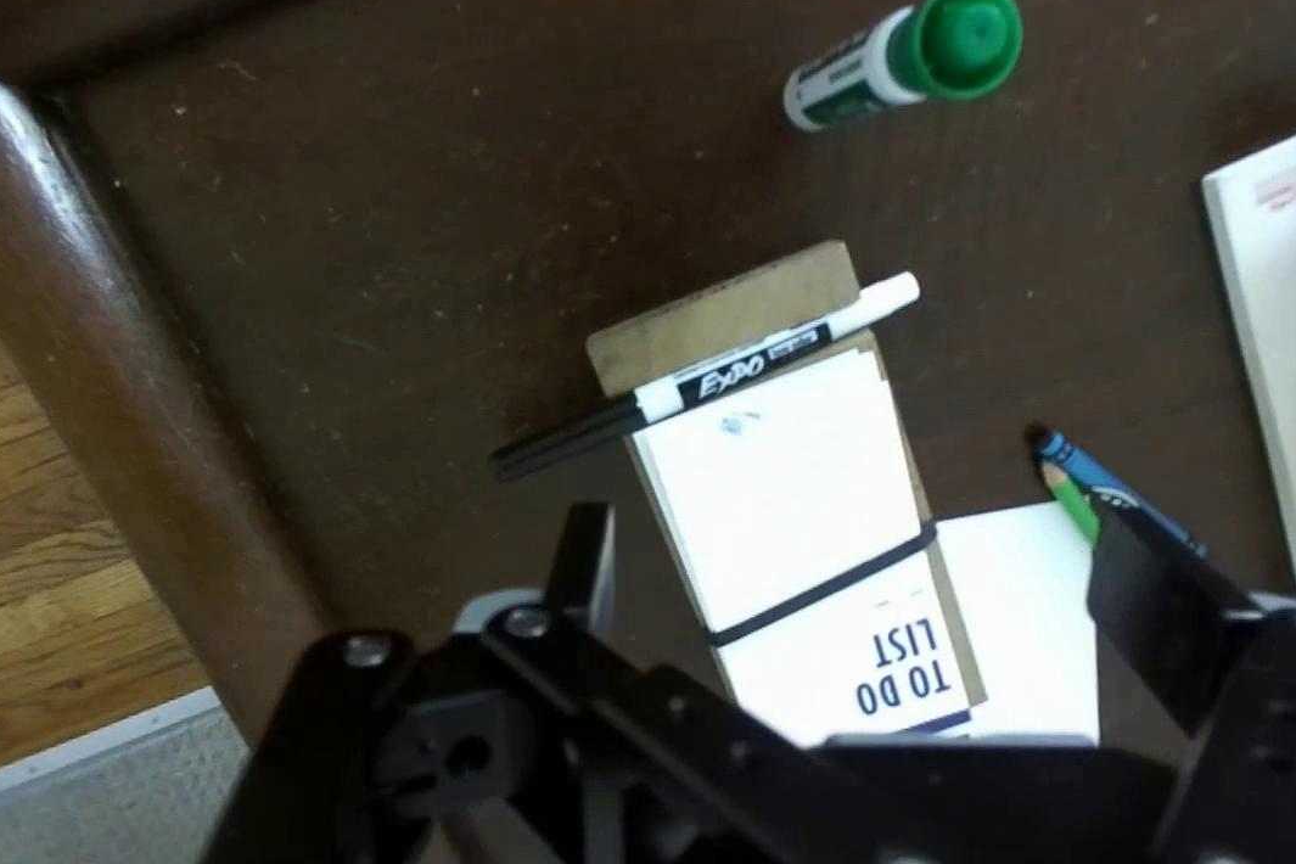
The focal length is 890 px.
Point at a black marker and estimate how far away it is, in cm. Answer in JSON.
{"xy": [735, 375], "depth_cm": 26.0}
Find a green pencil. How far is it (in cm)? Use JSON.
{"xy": [1071, 498], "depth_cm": 29.5}
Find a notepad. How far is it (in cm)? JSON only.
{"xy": [791, 488], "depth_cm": 27.0}
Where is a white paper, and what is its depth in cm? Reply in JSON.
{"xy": [1021, 620], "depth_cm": 31.0}
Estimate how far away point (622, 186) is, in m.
0.26
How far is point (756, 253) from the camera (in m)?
0.27
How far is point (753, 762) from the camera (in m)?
0.08
